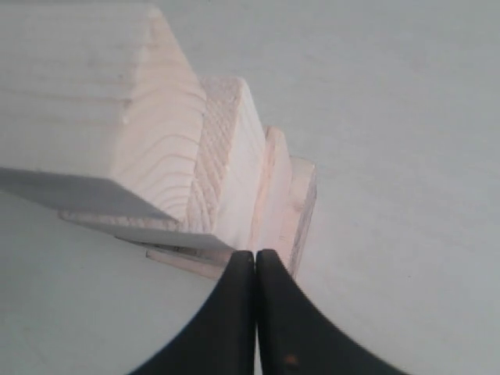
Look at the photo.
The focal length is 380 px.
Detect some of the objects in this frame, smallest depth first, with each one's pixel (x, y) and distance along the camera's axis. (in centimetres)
- wooden block: [102, 109]; 7.5 cm
- wooden block: [223, 190]; 10.8 cm
- wooden block: [276, 176]; 16.8 cm
- wooden block: [301, 197]; 21.4 cm

